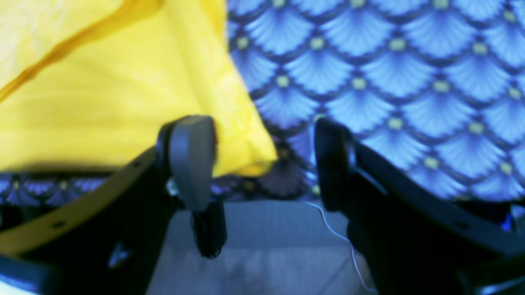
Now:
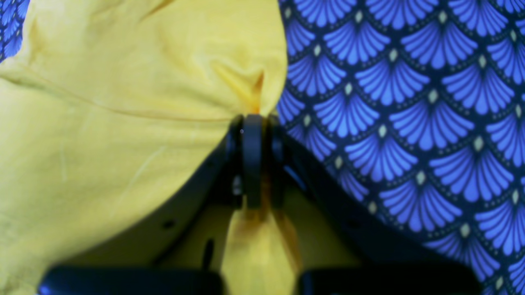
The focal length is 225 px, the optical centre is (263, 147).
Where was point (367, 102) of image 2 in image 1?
out of view
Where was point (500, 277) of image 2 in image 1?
out of view
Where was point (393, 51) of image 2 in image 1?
out of view
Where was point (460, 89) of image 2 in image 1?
out of view
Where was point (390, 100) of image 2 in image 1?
out of view
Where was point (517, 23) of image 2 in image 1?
out of view
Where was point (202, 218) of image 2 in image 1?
on the gripper
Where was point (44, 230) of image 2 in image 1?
out of view
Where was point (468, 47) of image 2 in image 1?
out of view
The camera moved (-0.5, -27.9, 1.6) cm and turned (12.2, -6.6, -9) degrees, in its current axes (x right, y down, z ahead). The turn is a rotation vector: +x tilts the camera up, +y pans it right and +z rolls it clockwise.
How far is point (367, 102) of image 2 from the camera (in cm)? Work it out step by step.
Match in image 1: out of view, so can't triangulate
Depth by eye ≈ 12.0 cm
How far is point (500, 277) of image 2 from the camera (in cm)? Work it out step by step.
Match in image 1: out of view, so can't triangulate
Depth by eye ≈ 10.3 cm
